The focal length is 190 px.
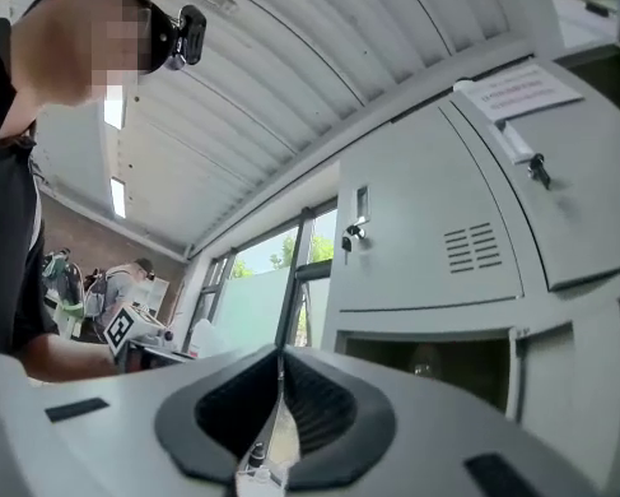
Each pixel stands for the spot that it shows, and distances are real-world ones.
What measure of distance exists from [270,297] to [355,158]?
5.239ft

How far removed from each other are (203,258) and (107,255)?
2.211 metres

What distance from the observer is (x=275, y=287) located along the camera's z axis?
1828mm

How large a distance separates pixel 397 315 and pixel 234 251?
3.067 metres

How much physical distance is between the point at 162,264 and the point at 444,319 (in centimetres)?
484.5

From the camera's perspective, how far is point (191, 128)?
1488mm

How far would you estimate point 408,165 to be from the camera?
0.349m

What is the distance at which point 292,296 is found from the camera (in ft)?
4.831

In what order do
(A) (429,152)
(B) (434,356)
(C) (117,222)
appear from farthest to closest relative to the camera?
(C) (117,222)
(A) (429,152)
(B) (434,356)

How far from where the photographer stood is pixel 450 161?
0.939 ft

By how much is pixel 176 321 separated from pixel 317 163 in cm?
346.0

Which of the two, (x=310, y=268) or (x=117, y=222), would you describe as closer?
(x=310, y=268)

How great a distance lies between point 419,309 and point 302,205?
5.840 ft

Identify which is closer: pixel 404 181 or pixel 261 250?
pixel 404 181

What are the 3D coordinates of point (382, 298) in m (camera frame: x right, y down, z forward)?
(0.110, 0.075, 0.282)

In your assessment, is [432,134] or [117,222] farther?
[117,222]

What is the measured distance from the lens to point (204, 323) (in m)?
1.185

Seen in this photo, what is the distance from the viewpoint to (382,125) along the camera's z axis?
47.47 inches

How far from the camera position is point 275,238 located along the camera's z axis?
90.42 inches

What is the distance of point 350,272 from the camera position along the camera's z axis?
34.5 centimetres

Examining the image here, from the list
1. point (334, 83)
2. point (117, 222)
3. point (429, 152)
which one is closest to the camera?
point (429, 152)

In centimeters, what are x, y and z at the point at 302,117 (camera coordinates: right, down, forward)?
(-3.9, -107.2, 142.4)

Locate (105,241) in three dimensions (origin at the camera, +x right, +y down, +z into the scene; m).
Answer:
(-4.320, -0.190, 2.784)
